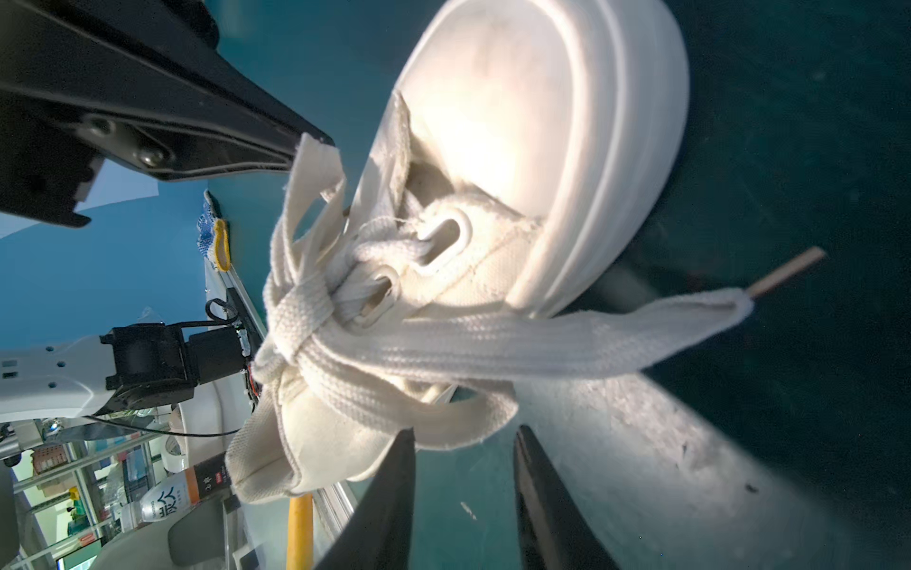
[request] Nudging the knot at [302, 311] sideways with fingers on its left side in the camera's view: away from the gripper or toward the gripper?
[reply] toward the gripper
[request] Where would the knot land, bottom or top, once the image is given a quarter-turn counterclockwise?
[reply] bottom
[request] For a loop over y counting down from height-1 in top-left-origin pixel coordinates, which is reached first, the knot or the shoe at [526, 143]?
[reply] the knot
